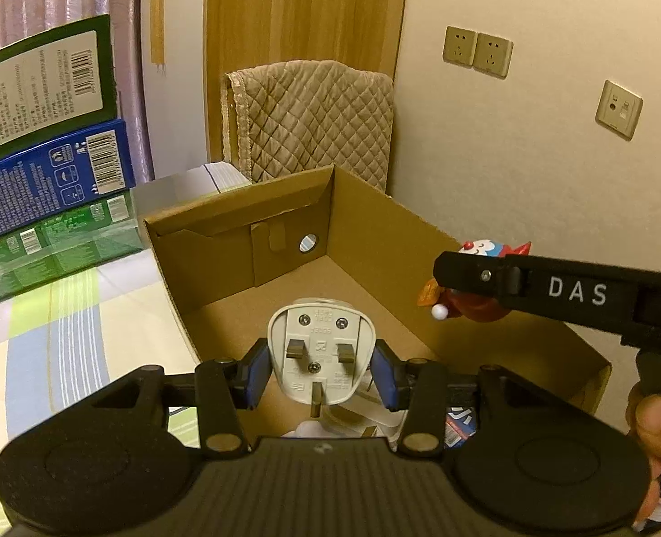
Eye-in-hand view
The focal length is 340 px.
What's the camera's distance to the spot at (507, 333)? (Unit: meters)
0.250
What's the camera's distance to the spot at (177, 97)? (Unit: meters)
0.686
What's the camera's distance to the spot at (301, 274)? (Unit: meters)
0.411
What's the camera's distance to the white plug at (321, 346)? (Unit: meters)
0.137
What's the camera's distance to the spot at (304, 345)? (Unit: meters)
0.136
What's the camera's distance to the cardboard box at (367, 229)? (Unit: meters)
0.356
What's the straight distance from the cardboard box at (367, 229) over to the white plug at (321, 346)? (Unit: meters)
0.235
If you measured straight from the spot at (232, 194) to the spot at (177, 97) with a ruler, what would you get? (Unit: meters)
0.593
